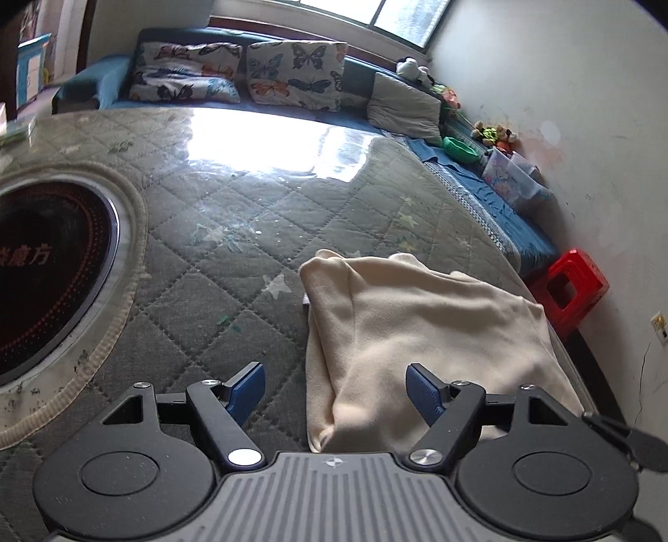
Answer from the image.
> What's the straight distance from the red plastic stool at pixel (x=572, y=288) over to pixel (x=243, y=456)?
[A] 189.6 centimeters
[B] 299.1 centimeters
A
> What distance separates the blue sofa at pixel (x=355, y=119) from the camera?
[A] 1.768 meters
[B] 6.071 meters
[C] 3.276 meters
A
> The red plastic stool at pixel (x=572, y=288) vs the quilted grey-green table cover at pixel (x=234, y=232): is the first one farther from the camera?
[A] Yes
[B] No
A
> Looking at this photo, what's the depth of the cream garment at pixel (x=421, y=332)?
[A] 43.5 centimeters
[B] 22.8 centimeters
B
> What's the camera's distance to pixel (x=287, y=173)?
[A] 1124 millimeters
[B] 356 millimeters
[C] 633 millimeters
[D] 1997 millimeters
B
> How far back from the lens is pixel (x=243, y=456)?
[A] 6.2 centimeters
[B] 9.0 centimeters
A
